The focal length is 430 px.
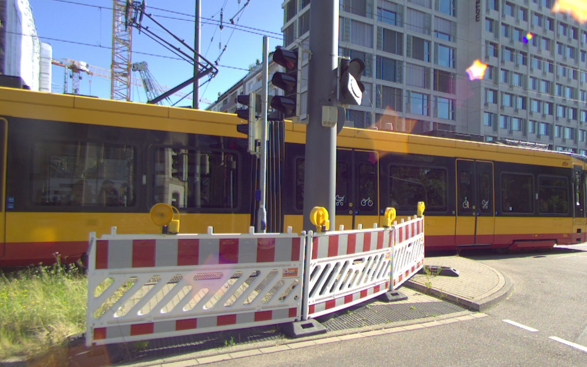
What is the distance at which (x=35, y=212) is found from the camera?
25.9 feet

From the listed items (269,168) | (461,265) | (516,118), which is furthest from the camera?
(516,118)

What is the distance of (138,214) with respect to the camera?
8557 millimetres

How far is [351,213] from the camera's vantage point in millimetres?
10442

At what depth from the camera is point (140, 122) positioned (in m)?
8.67

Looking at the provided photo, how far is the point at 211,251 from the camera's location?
14.2ft

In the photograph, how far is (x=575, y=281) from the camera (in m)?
7.58

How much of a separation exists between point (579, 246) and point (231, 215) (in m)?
12.2

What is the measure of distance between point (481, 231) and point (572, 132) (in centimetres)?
5961

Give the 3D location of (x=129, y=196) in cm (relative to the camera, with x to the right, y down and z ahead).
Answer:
(-336, 25, 904)

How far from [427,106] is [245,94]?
150ft

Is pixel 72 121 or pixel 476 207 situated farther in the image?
pixel 476 207

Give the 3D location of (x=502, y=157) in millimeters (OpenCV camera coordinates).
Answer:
(6363, -765, 12694)

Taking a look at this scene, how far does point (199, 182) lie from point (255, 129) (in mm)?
1665

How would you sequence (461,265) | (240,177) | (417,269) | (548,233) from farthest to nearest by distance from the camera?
(548,233)
(240,177)
(461,265)
(417,269)

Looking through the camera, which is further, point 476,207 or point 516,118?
point 516,118

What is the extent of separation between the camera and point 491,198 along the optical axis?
12517 mm

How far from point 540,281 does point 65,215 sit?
28.8 ft

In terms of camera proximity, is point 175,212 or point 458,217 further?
point 458,217

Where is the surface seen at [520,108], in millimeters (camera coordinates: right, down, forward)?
(29714, -9477, 54611)

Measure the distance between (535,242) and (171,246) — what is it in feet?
41.7

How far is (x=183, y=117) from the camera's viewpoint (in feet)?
29.6

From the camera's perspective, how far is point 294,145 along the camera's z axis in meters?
9.95
